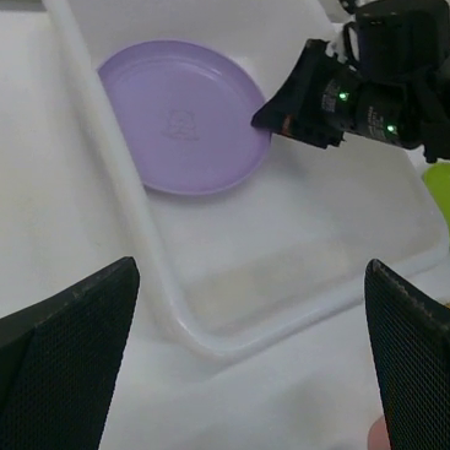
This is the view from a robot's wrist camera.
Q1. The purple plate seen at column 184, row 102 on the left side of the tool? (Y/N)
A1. Y

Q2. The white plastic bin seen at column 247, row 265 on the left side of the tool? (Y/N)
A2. Y

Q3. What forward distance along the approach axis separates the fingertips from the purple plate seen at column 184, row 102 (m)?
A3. roughly 0.375 meters

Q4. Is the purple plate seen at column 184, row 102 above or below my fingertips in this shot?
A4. above

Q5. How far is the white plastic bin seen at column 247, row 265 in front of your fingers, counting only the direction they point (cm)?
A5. roughly 19.8 centimeters

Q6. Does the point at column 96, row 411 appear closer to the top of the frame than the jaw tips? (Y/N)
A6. N

